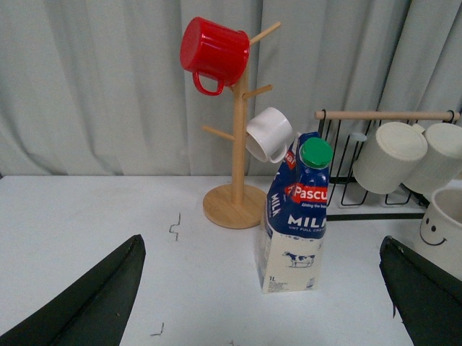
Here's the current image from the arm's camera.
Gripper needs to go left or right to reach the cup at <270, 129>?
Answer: right
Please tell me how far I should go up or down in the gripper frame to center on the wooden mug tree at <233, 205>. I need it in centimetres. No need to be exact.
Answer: down: 23 centimetres
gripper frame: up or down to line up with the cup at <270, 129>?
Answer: down
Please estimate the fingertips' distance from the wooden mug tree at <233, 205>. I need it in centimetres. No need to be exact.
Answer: about 42 centimetres
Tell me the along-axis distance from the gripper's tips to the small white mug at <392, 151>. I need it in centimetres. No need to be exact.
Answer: about 30 centimetres
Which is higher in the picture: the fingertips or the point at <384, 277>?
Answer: the fingertips
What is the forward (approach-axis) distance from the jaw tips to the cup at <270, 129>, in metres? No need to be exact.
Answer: about 0.36 metres
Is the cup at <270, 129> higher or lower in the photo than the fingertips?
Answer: higher
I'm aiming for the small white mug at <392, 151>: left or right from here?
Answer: right
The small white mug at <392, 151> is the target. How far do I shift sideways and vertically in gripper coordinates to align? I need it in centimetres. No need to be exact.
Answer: right: 23 centimetres, down: 11 centimetres
